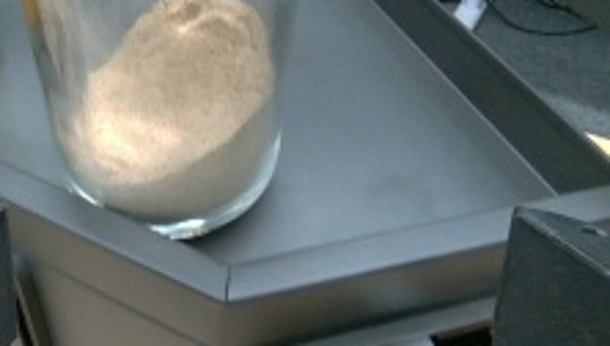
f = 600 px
Locate the beige-powder jar with one point.
(171, 70)
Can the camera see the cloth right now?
No
